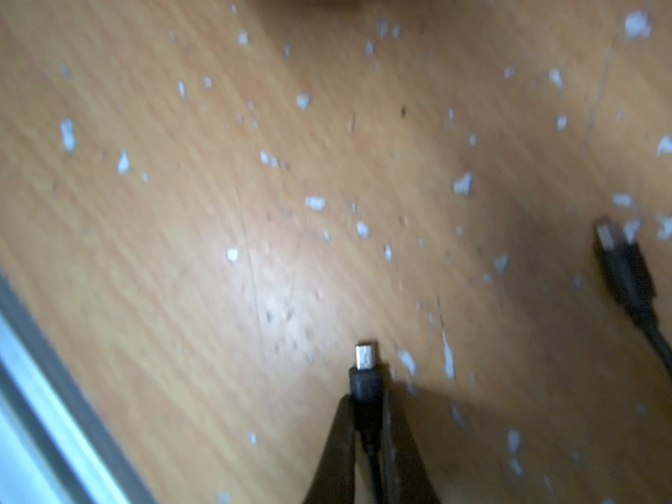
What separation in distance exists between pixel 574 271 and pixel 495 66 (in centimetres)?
7.4

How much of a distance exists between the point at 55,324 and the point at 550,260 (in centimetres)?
18.6

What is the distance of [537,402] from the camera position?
0.298 feet

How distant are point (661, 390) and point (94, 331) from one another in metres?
0.20

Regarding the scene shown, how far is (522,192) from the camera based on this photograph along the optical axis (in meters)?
0.09

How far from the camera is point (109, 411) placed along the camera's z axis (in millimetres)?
115

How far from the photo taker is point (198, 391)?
0.11 m

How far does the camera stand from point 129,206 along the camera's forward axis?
0.12 metres

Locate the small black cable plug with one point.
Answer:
[366, 371]

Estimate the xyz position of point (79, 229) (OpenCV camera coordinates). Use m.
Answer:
(-0.099, -0.008, 0.119)

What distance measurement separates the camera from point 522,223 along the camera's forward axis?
0.09 metres

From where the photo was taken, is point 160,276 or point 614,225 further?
point 160,276

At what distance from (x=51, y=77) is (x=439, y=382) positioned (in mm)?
186

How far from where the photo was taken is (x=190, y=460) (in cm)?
10.9

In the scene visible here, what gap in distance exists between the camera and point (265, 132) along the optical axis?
10.9cm

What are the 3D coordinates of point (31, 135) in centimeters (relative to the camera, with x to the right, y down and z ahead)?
(-12.1, -4.3, 12.4)

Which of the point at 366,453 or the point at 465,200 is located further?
the point at 465,200
